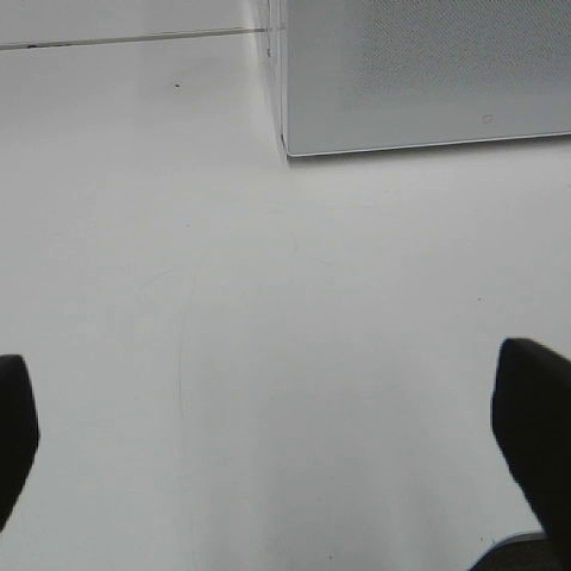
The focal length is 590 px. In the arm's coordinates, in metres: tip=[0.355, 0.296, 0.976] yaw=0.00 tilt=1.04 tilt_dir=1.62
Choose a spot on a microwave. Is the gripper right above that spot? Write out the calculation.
Microwave: at (371, 74)
Going straight down, the gripper lands: below the picture
Offset right in the picture ≈ 0.079 m
Offset up in the picture ≈ 0.373 m
Picture right, in the arm's axes = (cos(yaw), sin(yaw)) = (cos(0.00), sin(0.00)) = (1.000, 0.000)
Picture up, in the arm's axes = (-sin(yaw), cos(yaw)) = (0.000, 1.000)
Move = offset right × picture right + offset up × picture up = 0.079 × (1.000, 0.000) + 0.373 × (0.000, 1.000) = (0.079, 0.373) m
New position = tip + move = (0.355, 0.296) + (0.079, 0.373) = (0.434, 0.669) m
Length of the move = √(0.079² + 0.373²) = 0.381 m
Lined up (within 0.02 m)? 0.381 ≥ 0.02, so no
